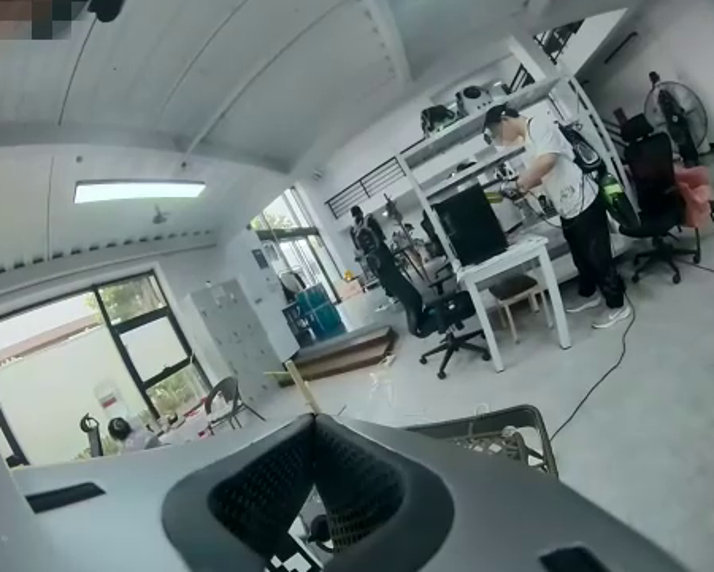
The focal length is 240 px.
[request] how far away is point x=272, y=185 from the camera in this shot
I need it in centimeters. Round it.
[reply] About 324 cm.
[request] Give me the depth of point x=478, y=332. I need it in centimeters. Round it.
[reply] About 213 cm.
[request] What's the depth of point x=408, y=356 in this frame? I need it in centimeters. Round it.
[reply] About 256 cm.
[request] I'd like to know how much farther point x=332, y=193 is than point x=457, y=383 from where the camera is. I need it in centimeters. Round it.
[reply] About 630 cm.
